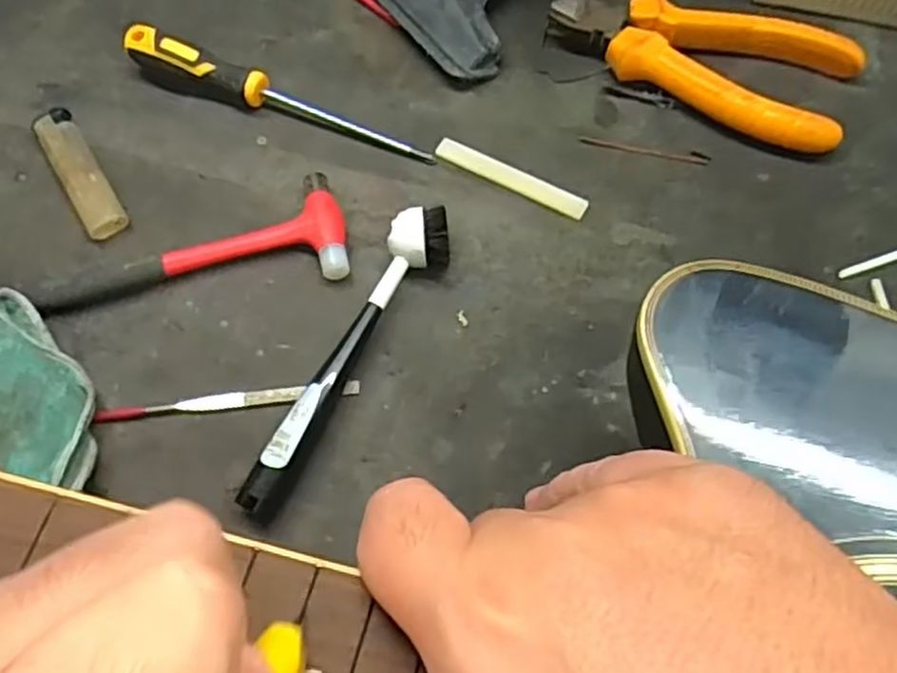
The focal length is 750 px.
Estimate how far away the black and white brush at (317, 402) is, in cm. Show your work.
Edges: (442, 205), (259, 523)
Real size across the view: about 15.8 cm
Size in pixels = sqrt((442 - 259)^2 + (523 - 205)^2) = 367 px
Depth = focal length * real size / size in pixels = 750 * 15.8 / 367 = 32.3 cm
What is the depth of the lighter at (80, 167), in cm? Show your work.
Edges: (47, 111), (113, 236)
Real size across the view: about 7.1 cm
Size in pixels = sqrt((113 - 47)^2 + (236 - 111)^2) = 141 px
Depth = focal length * real size / size in pixels = 750 * 7.1 / 141 = 37.8 cm
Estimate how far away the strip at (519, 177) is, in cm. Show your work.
Edges: (438, 146), (585, 212)
Real size across the view: about 7.9 cm
Size in pixels = sqrt((585 - 438)^2 + (212 - 146)^2) = 161 px
Depth = focal length * real size / size in pixels = 750 * 7.9 / 161 = 36.8 cm
